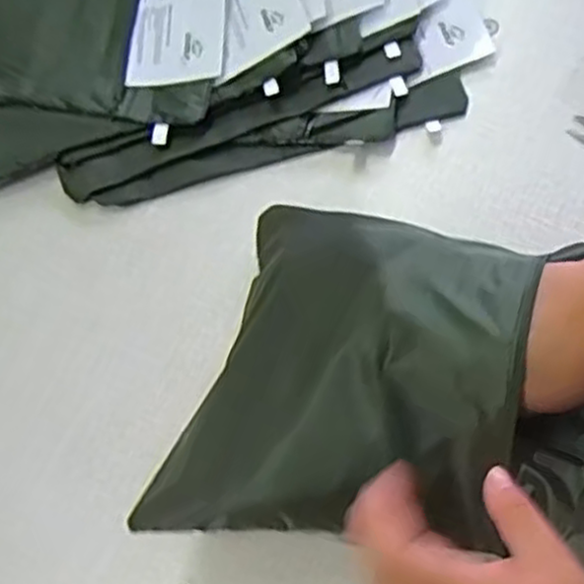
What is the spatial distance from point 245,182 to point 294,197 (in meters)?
0.041

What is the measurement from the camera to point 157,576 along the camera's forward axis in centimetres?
48.9

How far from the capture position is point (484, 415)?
36.6 cm

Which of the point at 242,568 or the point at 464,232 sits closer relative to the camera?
the point at 242,568

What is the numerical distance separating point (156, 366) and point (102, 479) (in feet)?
0.295

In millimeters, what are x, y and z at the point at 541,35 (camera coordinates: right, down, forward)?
(206, -206, 602)

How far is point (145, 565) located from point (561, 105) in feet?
1.523

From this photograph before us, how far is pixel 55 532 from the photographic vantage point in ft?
1.703

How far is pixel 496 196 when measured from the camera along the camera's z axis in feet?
1.798

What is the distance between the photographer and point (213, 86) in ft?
2.041

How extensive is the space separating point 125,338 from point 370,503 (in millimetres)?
294

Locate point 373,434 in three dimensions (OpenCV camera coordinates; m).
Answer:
(0.045, 0.079, 0.388)

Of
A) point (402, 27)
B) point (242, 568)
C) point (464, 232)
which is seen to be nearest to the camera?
point (242, 568)

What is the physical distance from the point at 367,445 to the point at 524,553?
0.114m

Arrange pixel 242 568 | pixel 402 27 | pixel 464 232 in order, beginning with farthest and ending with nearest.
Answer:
pixel 402 27
pixel 464 232
pixel 242 568

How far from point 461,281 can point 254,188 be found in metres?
0.244

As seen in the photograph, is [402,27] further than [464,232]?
Yes

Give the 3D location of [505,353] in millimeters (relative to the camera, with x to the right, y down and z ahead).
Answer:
(110, 31, 357)

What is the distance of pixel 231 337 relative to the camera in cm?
54.7

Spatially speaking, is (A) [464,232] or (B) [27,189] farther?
(B) [27,189]

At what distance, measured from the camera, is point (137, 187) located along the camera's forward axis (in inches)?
24.08

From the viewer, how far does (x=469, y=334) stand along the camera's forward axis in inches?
14.47

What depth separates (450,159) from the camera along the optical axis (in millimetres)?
569
